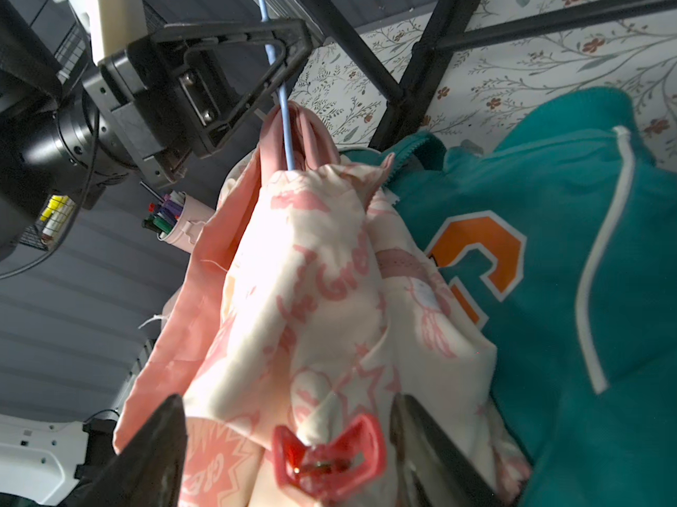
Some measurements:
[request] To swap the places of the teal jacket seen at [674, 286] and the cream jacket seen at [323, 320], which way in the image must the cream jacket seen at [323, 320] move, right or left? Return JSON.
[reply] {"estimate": "right"}
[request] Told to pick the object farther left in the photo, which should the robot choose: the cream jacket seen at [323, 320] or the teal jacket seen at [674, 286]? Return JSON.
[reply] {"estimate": "the cream jacket"}
